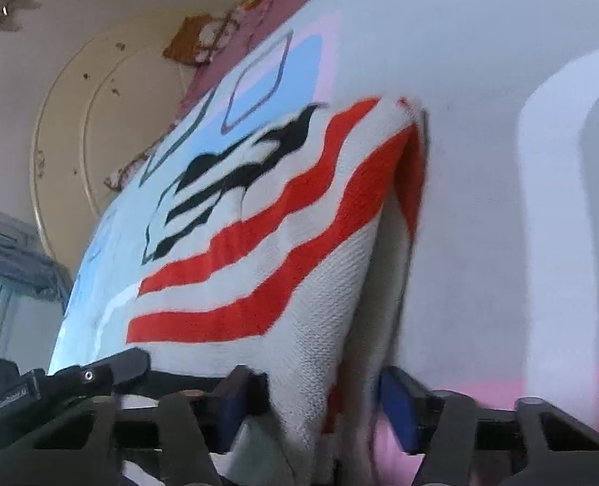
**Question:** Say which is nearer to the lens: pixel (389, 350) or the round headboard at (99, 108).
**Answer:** pixel (389, 350)

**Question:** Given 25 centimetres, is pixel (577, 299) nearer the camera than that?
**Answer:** yep

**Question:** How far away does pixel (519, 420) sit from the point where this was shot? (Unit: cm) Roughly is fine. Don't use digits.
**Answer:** seven centimetres

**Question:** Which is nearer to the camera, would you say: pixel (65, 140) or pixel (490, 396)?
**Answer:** pixel (490, 396)

